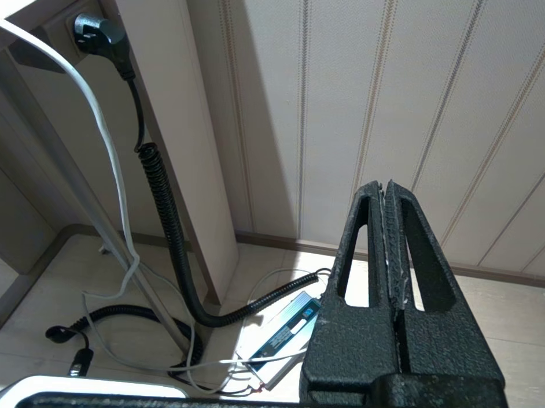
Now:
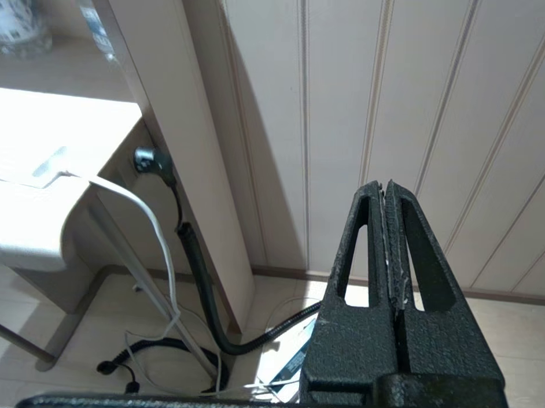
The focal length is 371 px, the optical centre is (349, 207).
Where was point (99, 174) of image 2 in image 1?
[9, 18]
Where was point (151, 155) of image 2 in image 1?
[98, 25]
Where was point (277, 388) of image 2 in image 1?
[258, 365]
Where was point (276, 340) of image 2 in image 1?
[259, 314]
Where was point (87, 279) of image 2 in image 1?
[46, 238]
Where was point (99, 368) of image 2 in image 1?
[49, 333]
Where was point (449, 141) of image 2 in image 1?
[476, 73]
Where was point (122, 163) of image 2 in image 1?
[54, 24]
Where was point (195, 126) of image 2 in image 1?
[168, 24]
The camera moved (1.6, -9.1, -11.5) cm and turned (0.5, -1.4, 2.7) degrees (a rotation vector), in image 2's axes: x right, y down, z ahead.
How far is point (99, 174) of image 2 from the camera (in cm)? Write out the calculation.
Same point in image 1: (9, 18)
Lens distortion: small
Without the rotation = (9, 18) rotated by (-0.5, 1.4, -2.7) degrees = (19, 42)
Parallax in y = 42 − 174 = -132 px
Pixels from centre = 42 − 207 = -165 px
Depth = (focal length × move down − pixels from centre × move ahead) ÷ parallax = (371 × (-9.1) − (-165) × (-11.5)) ÷ (-132) = (-3376.1 − 1897.5) ÷ (-132) = -5273.6 ÷ (-132) = 40.0 cm
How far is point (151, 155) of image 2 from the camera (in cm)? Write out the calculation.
Same point in image 1: (98, 25)
Lens distortion: small
Without the rotation = (98, 25) rotated by (-0.5, 1.4, -2.7) degrees = (104, 43)
Parallax in y = 43 − 155 = -112 px
Pixels from centre = 43 − 207 = -164 px
Depth = (focal length × move down − pixels from centre × move ahead) ÷ parallax = (371 × (-9.1) − (-164) × (-11.5)) ÷ (-112) = (-3376.1 − 1886) ÷ (-112) = -5262.1 ÷ (-112) = 47.0 cm
